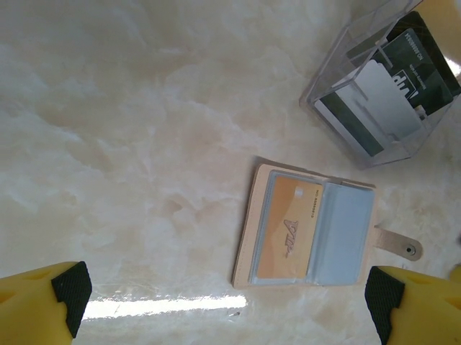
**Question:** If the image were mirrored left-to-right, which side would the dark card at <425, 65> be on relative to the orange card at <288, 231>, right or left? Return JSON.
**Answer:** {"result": "left"}

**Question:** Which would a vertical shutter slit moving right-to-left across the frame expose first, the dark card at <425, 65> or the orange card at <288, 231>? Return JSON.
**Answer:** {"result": "the dark card"}

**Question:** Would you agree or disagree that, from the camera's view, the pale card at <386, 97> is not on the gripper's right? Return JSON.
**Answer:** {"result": "disagree"}

